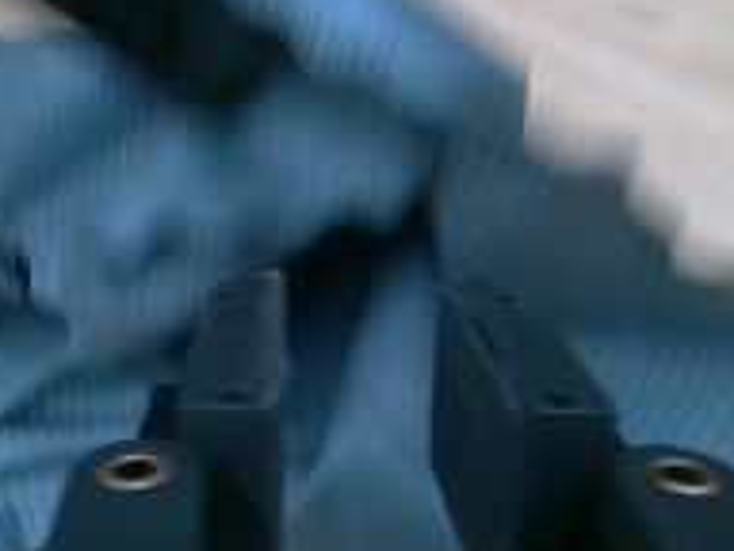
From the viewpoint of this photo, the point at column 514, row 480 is 72mm away.
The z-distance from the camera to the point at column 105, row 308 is 138mm.
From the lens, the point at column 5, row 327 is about 178mm away.
